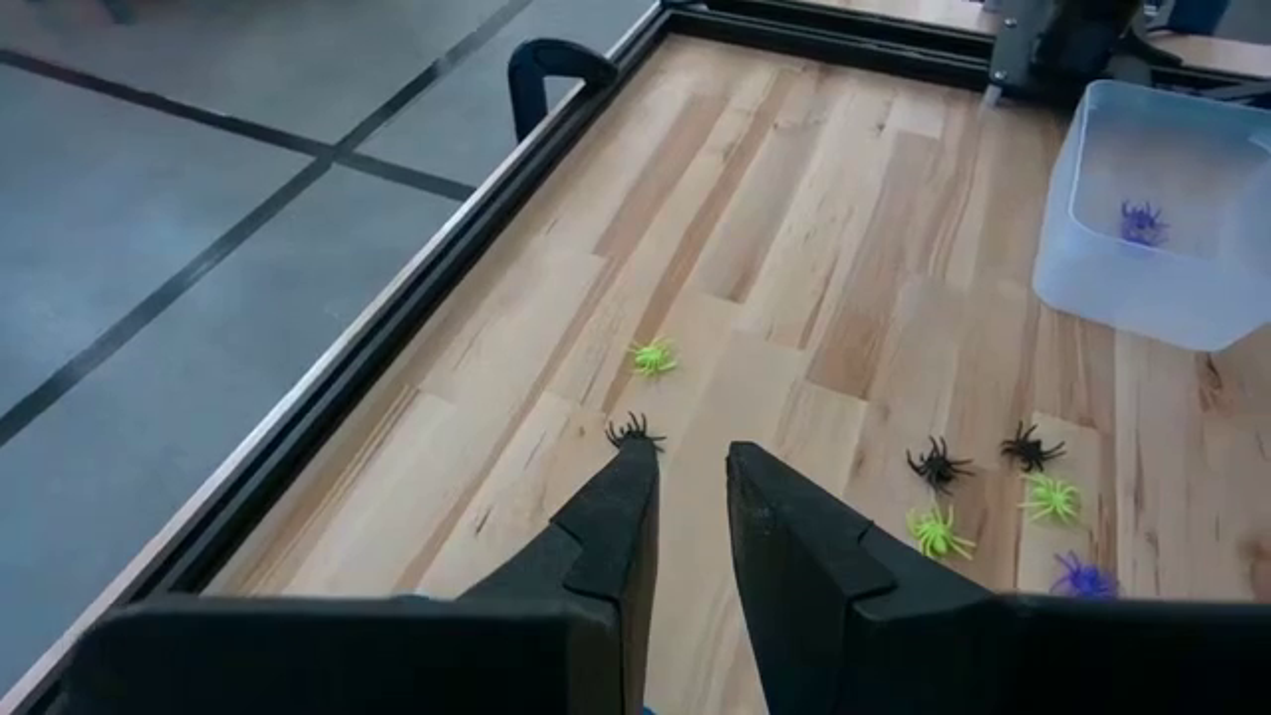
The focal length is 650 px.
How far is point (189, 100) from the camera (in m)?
2.33
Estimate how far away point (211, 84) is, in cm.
239.2
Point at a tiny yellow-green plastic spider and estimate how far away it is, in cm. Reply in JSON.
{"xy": [1053, 495], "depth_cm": 33.6}
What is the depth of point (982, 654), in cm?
4.2
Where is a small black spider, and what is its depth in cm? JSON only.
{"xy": [1021, 447], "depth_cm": 35.5}
